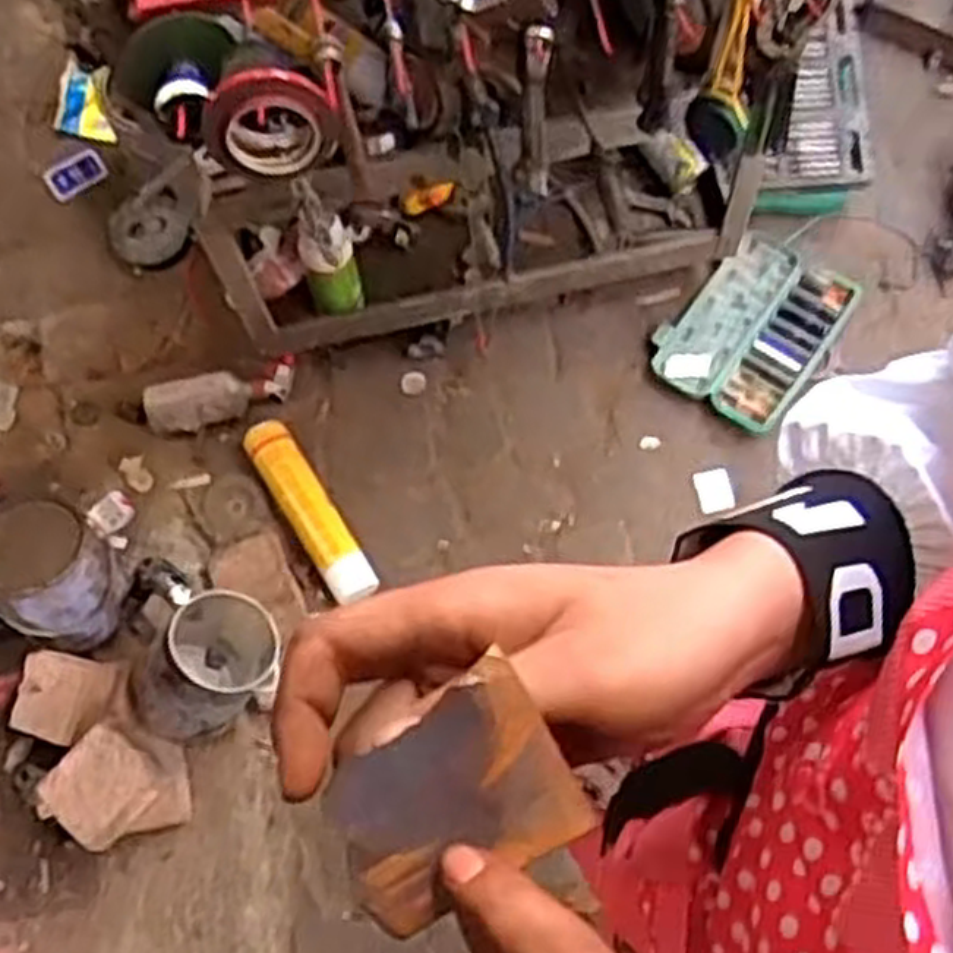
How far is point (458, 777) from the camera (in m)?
0.272
